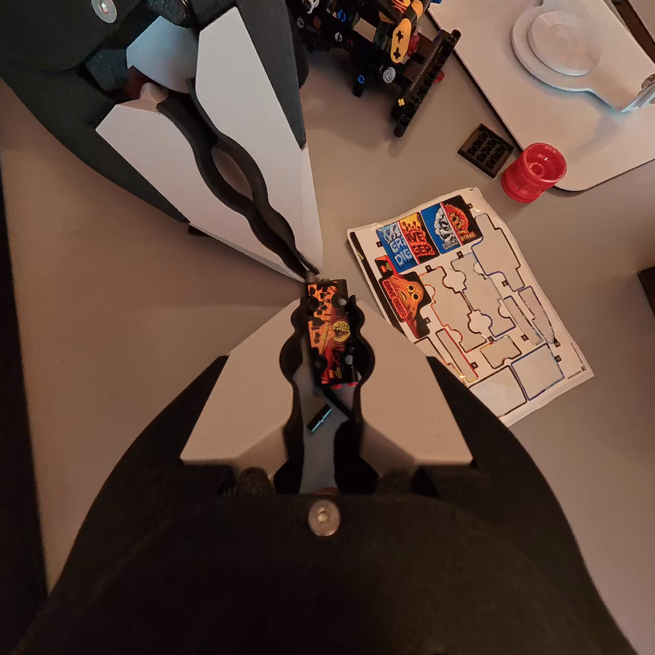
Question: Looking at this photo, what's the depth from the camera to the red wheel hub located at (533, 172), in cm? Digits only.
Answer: 18.7

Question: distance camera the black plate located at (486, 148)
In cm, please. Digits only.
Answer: 20.1

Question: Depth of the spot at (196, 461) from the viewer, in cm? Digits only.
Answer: 6.2

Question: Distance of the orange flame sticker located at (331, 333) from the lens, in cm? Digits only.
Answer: 14.7

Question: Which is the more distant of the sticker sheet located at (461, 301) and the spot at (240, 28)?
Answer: sticker sheet located at (461, 301)

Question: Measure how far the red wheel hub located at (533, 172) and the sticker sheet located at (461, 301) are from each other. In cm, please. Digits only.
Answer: 10.6

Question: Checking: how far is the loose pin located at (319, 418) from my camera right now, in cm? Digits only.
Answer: 14.5

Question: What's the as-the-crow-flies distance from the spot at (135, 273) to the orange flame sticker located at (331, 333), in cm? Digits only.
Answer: 11.5

